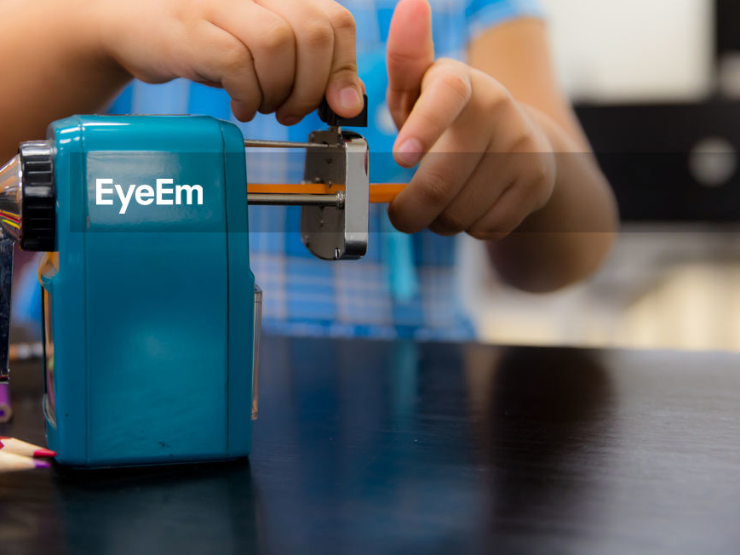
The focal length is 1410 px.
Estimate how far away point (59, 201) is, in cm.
42.6
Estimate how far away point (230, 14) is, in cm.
46.5
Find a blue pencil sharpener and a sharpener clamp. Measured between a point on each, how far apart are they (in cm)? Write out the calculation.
Blue pencil sharpener: at (154, 277), depth ≈ 43.2 cm
Sharpener clamp: at (331, 168), depth ≈ 46.1 cm
Gap across the image ≈ 6.6 cm
Depth gap = 46.1 - 43.2 = 2.9 cm
Distance = √(gap across the image² + depth gap²) = √(6.6² + 2.9²) = 7.2 cm
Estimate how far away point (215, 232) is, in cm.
43.4
